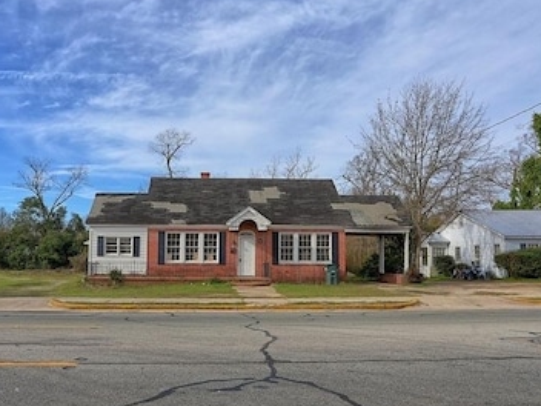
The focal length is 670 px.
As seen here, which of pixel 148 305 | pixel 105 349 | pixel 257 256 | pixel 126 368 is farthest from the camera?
pixel 257 256

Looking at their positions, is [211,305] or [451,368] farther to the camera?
[211,305]

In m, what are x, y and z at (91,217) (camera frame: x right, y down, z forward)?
(-8.58, 0.70, 32.14)

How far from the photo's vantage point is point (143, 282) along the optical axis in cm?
3061

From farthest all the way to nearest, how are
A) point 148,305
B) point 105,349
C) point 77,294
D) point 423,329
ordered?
point 77,294 → point 148,305 → point 423,329 → point 105,349

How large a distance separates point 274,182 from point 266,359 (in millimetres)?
28080

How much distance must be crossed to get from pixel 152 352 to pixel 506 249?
119 feet

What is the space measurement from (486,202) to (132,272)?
19.7 meters

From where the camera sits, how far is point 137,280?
30655 millimetres

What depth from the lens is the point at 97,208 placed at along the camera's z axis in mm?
33464

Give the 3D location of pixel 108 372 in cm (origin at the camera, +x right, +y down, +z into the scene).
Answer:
(-205, 214, 854)

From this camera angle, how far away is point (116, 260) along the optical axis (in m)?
31.8

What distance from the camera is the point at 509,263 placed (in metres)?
40.9

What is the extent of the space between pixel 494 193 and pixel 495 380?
31691 mm

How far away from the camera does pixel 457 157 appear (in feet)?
117

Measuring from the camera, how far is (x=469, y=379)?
8305 mm

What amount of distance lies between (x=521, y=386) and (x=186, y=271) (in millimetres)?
24924

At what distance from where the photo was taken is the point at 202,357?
32.5 feet

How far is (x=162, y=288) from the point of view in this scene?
2773cm

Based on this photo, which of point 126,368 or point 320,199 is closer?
point 126,368

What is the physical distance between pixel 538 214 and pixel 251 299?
31848 millimetres

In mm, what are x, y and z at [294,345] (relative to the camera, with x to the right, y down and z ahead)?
(396, 2372, 11315)

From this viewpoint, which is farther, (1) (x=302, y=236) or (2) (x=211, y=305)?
(1) (x=302, y=236)
